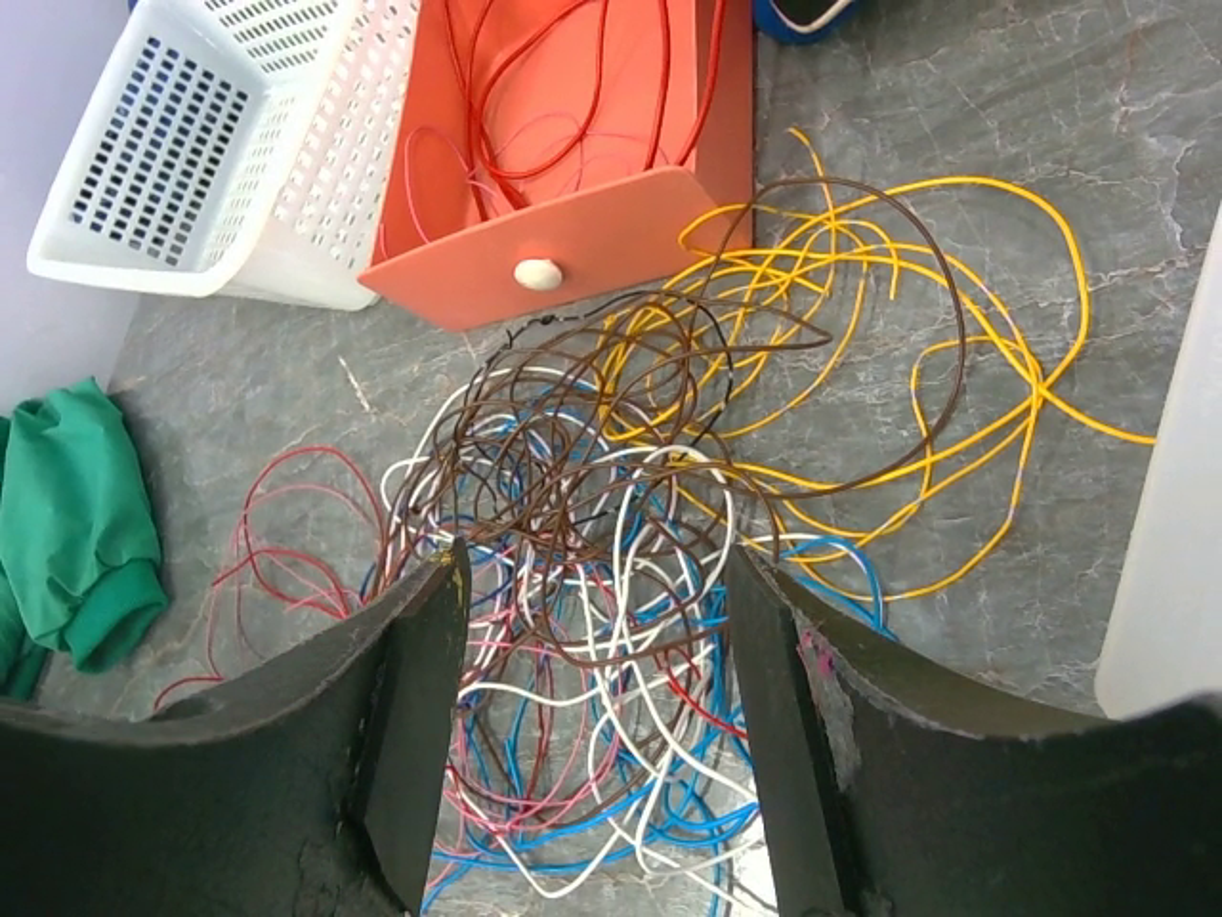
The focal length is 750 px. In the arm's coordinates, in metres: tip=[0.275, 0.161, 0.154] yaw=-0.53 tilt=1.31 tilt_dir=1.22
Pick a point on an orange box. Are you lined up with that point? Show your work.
Orange box: at (604, 218)
Where the gripper would land if it went straight down: (824, 648)
Error right in the image ~ -0.051 m
Error up in the image ~ 0.167 m
Image right, in the arm's axes = (cos(yaw), sin(yaw)) = (cos(-0.53), sin(-0.53)) = (0.863, -0.506)
Image up, in the arm's axes = (-sin(yaw), cos(yaw)) = (0.506, 0.863)
Move = error right * image right + error up * image up = -0.051 * (0.863, -0.506) + 0.167 * (0.506, 0.863) = (0.040, 0.170) m
Target = tip + move = (0.275, 0.161) + (0.040, 0.170) = (0.315, 0.331) m
Length of the move = sqrt(0.040**2 + 0.170**2) = 0.175 m
Lined up (within 0.02 m)? 0.175 >= 0.02, so no
